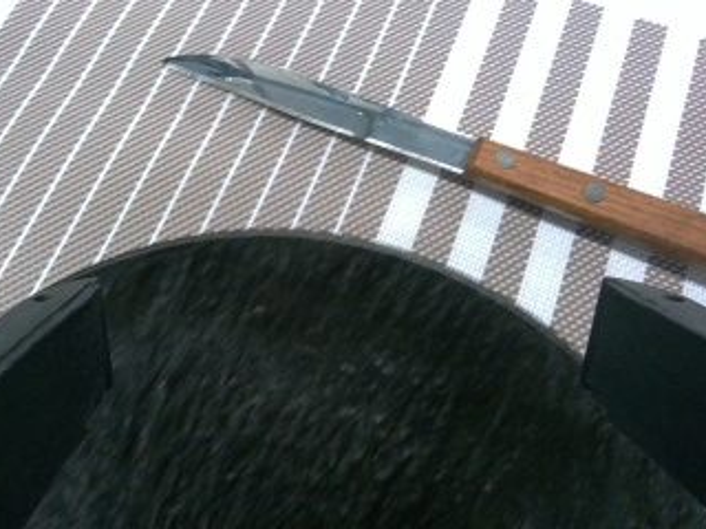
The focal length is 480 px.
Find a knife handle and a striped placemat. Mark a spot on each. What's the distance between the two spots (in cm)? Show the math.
Knife handle: pixel (685, 234), depth ≈ 13.5 cm
Striped placemat: pixel (87, 159), depth ≈ 15.6 cm
Difference across the image ≈ 18.1 cm
Depth difference = 15.6 - 13.5 = 2.1 cm
Straight-line distance = √(difference across the image² + depth difference²) = √(18.1² + 2.1²) = 18.2 cm
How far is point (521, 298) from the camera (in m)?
0.142
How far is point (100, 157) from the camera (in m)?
0.156
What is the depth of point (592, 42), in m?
0.167
